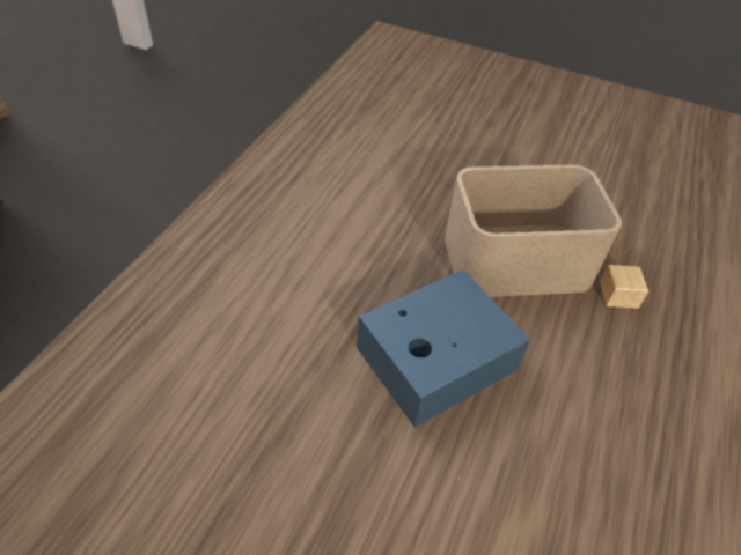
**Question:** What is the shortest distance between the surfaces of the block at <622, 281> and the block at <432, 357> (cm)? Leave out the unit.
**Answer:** 14.1

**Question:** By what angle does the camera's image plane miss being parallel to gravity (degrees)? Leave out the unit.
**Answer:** 48

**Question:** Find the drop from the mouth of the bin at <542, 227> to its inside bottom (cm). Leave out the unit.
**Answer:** 8.7

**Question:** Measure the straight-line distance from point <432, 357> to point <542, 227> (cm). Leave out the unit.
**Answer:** 28.3

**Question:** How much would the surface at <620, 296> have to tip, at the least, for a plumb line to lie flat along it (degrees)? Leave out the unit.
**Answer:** 0

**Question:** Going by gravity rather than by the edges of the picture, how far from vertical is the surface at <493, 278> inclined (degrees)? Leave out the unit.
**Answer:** 0

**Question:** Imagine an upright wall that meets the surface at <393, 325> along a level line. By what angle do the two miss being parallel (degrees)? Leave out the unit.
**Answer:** 90

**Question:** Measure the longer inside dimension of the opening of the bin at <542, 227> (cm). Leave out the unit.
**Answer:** 14.8

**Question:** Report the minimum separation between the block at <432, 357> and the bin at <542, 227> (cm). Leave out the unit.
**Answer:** 1.6

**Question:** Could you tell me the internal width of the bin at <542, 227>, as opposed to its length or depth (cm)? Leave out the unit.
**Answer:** 10.1

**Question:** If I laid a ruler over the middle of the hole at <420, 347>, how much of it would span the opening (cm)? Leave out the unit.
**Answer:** 2.2

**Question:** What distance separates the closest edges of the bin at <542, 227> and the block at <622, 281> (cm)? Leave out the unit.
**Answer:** 0.8

